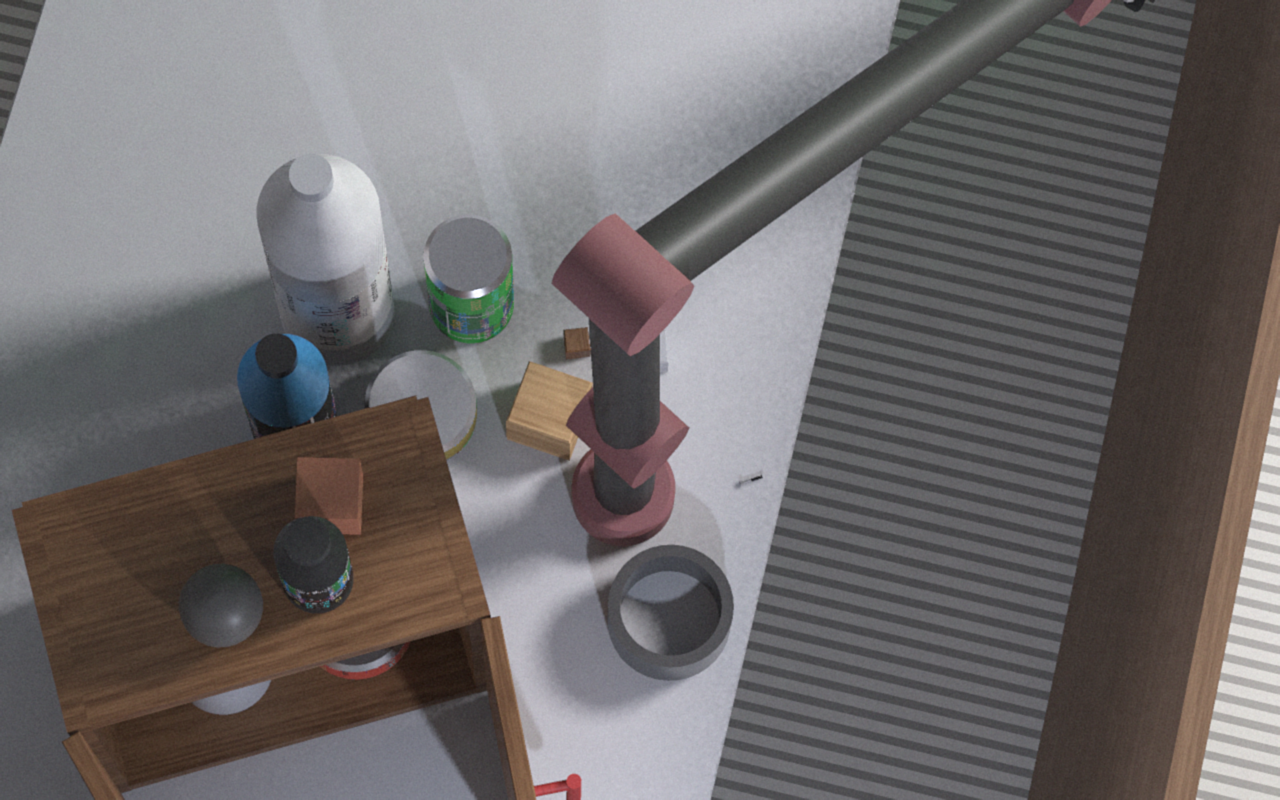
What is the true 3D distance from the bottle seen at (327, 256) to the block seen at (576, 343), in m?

0.29 metres

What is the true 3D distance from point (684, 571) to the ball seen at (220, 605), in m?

0.45 metres

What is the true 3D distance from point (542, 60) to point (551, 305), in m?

0.20 metres

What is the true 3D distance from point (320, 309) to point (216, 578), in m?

0.29 metres

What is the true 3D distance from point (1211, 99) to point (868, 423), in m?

0.50 metres

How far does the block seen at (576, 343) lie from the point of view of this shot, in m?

2.74 metres

